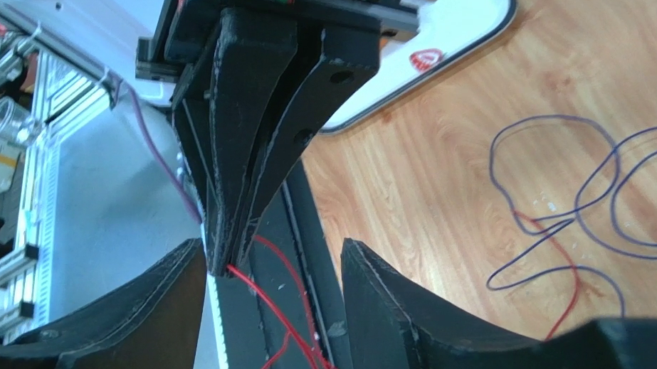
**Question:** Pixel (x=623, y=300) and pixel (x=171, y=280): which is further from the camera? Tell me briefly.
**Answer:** Probably pixel (x=623, y=300).

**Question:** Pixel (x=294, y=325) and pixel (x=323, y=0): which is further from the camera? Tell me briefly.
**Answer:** Probably pixel (x=294, y=325).

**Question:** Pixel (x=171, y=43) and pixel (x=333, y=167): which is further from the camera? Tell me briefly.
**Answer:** Probably pixel (x=333, y=167).

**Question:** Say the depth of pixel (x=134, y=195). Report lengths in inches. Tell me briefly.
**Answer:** I'd say 28.3 inches.

